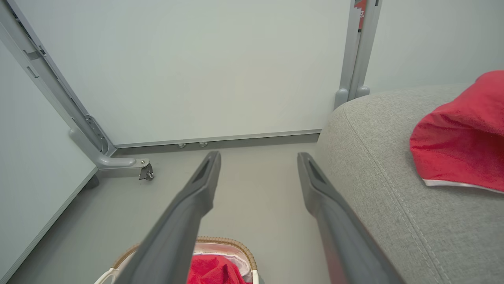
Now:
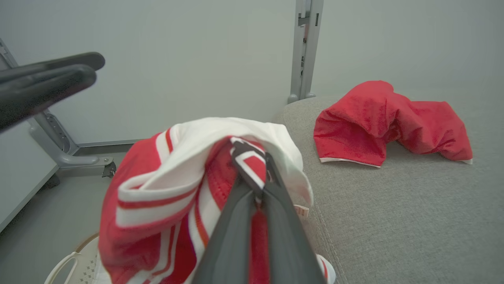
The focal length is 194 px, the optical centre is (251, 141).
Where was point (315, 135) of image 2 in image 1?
[414, 146]
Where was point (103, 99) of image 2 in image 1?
[138, 100]
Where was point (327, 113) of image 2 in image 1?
[441, 117]
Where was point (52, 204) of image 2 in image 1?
[92, 206]
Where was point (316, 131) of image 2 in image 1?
[415, 141]
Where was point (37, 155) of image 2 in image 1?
[77, 158]
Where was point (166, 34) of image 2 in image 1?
[202, 27]
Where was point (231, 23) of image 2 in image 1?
[274, 9]
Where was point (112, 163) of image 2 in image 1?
[149, 165]
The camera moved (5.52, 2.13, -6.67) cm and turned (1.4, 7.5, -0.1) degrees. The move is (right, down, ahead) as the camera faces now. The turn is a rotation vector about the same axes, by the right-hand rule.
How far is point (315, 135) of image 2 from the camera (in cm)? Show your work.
Same point in image 1: (414, 146)
Lens distortion: small
With the camera's turn undone = (414, 146) rotated by (-1.4, -7.5, 0.1) degrees = (375, 150)
Shift in x = 375 - 315 = 60 px
Pixels from centre = 375 - 251 = 124 px
Depth = (focal length × move right - pixels from centre × move ahead) / shift = (194 × 5.52 - 124 × (-6.67)) / 60 = (1070.88 - (-827.08)) / 60 = 1897.96 / 60 = 31.6 cm
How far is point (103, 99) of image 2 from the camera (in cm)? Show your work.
Same point in image 1: (138, 100)
Lens distortion: small
With the camera's turn undone = (138, 100) rotated by (-1.4, -7.5, 0.1) degrees = (102, 101)
Shift in y = 101 - 99 = 2 px, too small to triangulate
Depth ≈ 68.1 cm
